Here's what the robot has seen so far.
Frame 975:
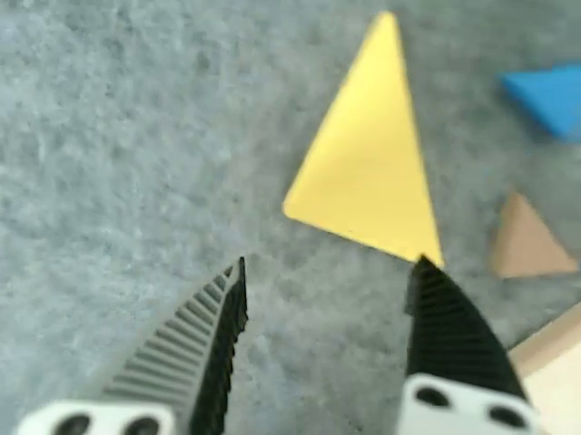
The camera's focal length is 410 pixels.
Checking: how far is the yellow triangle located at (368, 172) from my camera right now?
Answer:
0.142 metres
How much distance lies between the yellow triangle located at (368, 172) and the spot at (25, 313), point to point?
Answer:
0.148 metres
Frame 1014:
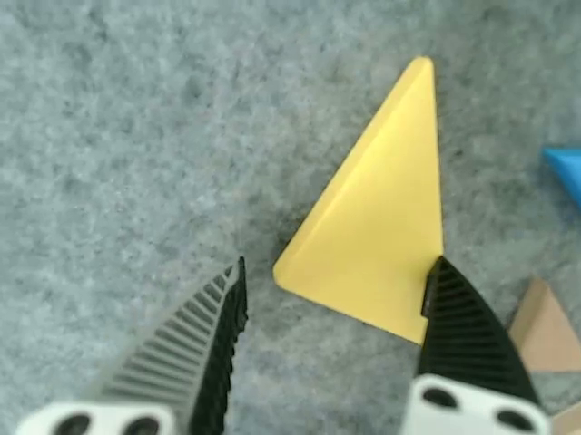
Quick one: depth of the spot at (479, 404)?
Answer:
0.072 metres
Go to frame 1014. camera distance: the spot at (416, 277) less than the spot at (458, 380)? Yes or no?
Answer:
No
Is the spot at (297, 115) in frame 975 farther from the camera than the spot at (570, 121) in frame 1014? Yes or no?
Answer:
Yes
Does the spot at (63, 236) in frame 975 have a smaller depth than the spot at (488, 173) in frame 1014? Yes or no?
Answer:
No
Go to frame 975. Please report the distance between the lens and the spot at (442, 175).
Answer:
0.142 metres
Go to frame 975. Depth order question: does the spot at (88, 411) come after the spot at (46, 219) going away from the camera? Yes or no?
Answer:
No
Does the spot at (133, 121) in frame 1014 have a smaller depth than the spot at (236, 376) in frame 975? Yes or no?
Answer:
Yes
